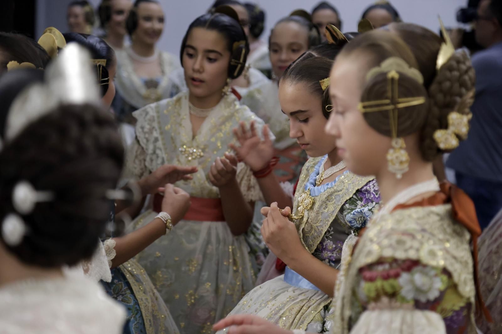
Along the camera's viewing axis, the girl with dark hair bun at pixel (217,179) is 2.0 m out.
